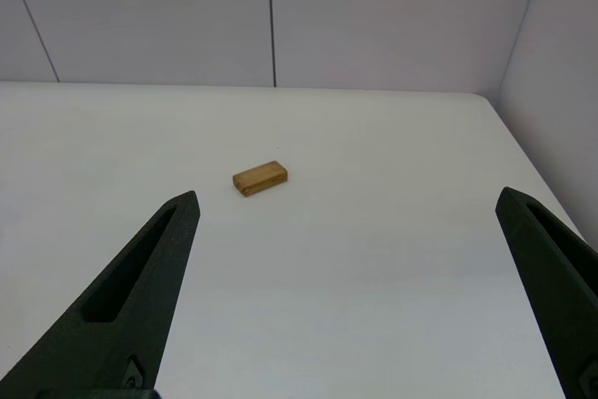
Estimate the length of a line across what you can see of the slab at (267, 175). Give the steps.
Actual size ≈ 6.9 cm
Edge pixels: (236, 187), (285, 169)
Size in pixels = √((285 − 236)² + (187 − 169)²) = 52 px
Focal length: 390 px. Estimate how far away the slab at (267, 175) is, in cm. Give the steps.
Depth = focal length × actual size / size in pixels = 390 × 6.9 / 52 = 51.8 cm
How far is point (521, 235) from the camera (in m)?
0.11
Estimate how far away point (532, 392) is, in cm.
31.1
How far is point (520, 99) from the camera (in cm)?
61.2
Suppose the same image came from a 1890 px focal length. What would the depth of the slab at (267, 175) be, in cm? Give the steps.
Depth = focal length × actual size / size in pixels = 1890 × 6.9 / 52 = 250.8 cm
